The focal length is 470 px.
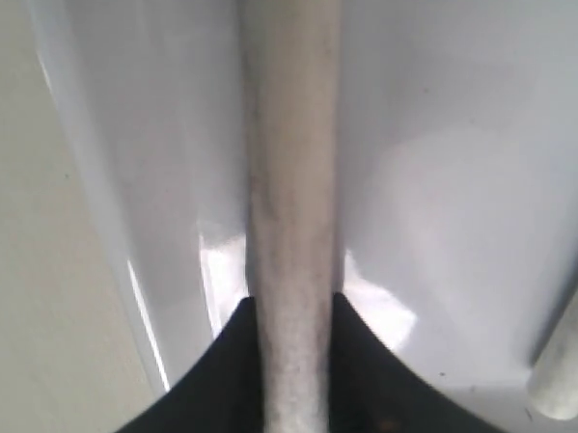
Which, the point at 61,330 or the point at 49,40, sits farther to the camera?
the point at 61,330

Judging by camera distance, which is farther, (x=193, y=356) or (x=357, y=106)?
(x=193, y=356)

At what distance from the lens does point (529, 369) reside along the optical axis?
0.144 metres

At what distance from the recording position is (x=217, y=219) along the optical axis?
0.115 metres

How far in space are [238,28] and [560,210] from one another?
0.269 feet

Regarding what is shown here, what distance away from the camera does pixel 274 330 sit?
0.313 feet

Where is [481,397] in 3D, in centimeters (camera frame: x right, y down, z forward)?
(6.0, 5.6, 15.2)

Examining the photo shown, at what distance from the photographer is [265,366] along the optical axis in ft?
0.330

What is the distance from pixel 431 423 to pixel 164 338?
9.4cm

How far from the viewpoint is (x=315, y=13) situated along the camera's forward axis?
7.6 cm

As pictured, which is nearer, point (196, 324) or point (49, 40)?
point (49, 40)

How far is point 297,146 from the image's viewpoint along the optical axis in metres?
0.082

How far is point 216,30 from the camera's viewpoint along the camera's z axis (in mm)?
88

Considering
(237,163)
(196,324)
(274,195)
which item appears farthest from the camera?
(196,324)

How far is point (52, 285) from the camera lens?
13.1 cm

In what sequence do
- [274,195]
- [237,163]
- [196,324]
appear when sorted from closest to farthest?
[274,195] < [237,163] < [196,324]

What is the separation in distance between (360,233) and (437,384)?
65 mm

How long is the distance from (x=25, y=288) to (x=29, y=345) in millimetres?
25

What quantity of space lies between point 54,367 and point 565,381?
0.491 feet

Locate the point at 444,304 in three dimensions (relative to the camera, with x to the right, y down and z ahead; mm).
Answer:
(42, 23, 129)

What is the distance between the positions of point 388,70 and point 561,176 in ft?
0.152

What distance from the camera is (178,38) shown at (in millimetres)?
89

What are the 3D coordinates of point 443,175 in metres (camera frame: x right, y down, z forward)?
(0.034, -0.009, 0.105)
